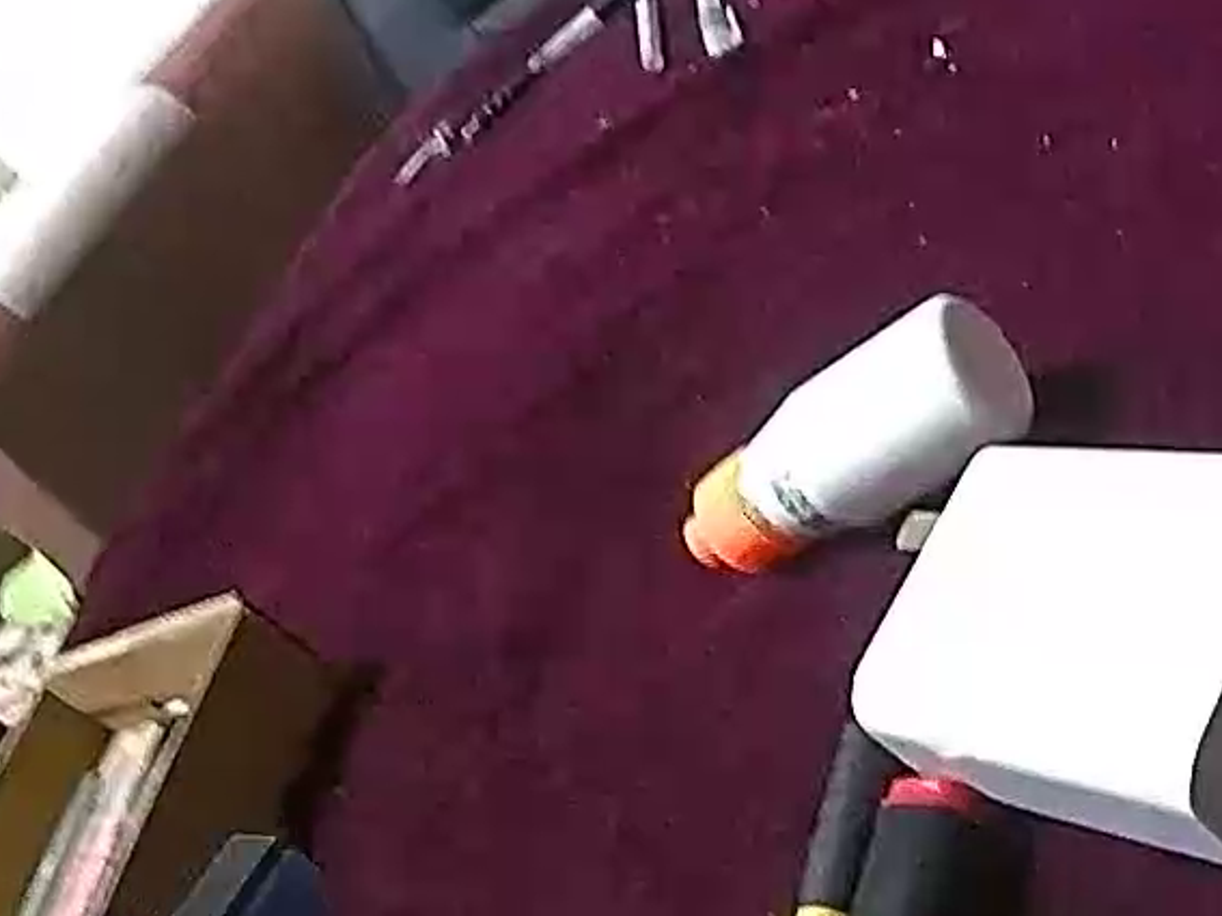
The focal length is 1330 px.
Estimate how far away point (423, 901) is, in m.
0.260
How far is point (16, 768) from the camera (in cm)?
44.2
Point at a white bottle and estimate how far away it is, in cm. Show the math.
Pixel: (919, 397)
Opposite edges: (806, 382), (893, 513)
Span in the image = √((893 - 806)² + (513 - 382)²) = 157 px
True span ≈ 2.7 cm
Depth = focal length × true span / span in the image = 1330 × 2.7 / 157 = 22.9 cm
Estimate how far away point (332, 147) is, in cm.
179.3
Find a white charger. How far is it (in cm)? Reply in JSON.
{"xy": [1121, 639], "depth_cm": 15.0}
